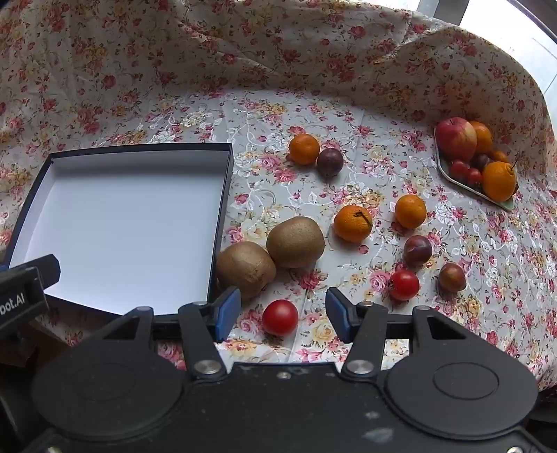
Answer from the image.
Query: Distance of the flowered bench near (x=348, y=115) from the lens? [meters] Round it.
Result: 0.39 m
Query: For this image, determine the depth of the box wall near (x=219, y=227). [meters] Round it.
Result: 0.25 m
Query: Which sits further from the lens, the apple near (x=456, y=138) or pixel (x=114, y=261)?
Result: The apple near (x=456, y=138)
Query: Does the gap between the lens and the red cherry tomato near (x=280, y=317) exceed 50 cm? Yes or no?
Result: No
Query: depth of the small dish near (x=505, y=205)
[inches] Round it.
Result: 13 in
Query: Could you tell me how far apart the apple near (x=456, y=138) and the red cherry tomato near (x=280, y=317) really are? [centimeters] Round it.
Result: 36 cm
